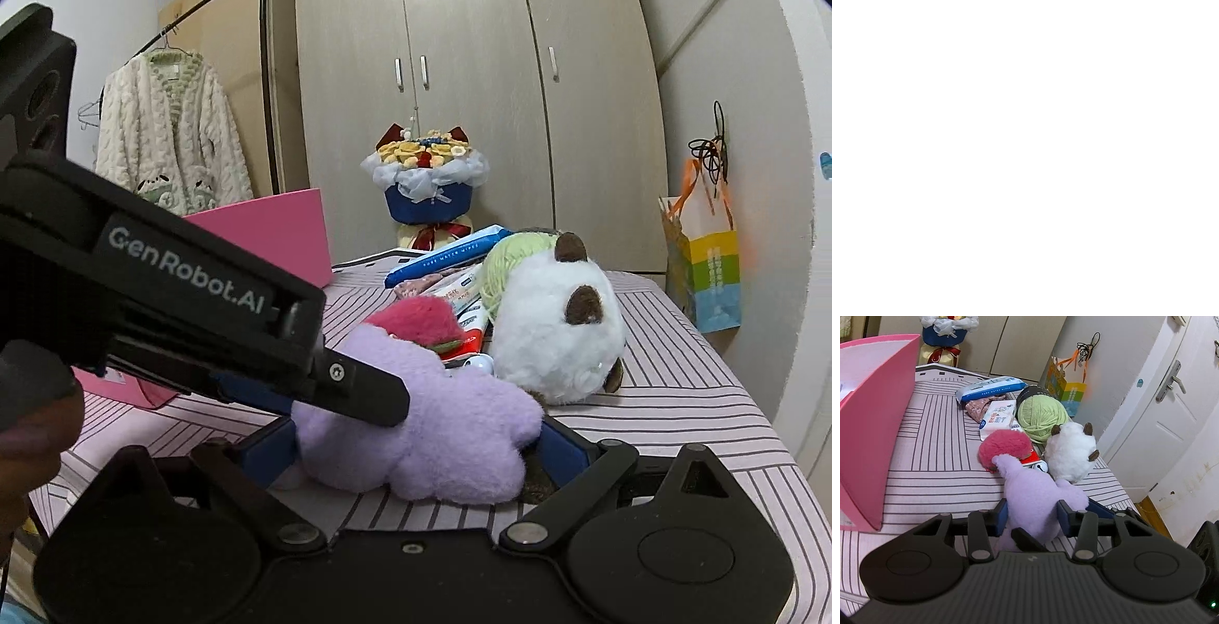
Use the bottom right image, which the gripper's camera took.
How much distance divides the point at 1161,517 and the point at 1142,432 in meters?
1.00

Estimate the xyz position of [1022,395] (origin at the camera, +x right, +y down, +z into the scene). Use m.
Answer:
(-0.016, -0.114, 0.290)

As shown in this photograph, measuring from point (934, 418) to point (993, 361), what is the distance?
0.83 meters

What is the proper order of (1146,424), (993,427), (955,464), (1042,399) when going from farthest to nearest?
(1146,424) → (1042,399) → (993,427) → (955,464)

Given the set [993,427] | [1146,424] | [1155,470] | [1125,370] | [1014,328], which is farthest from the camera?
[1155,470]

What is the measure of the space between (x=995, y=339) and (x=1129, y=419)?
799 mm

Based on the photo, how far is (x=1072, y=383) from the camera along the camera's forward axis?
2.194ft

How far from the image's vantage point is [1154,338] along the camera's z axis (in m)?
0.40

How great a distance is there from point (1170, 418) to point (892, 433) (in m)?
1.06

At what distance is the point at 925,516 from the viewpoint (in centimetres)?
13.8

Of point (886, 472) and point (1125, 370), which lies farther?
point (1125, 370)

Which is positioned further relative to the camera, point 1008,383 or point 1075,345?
point 1075,345

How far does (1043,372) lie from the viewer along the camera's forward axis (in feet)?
3.49

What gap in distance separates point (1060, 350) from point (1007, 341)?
336 mm

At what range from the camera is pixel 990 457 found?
0.658 ft

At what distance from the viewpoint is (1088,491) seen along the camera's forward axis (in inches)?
9.89

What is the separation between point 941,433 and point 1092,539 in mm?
229

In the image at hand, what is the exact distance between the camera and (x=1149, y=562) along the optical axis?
0.151 feet

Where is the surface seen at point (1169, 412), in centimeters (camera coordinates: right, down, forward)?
(69.2, -24.9, 65.9)

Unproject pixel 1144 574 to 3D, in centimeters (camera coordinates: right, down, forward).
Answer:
(3.8, 3.8, 4.1)

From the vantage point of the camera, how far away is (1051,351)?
97.0 cm

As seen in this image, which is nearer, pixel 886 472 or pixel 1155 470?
pixel 886 472

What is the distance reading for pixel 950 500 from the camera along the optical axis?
163 mm
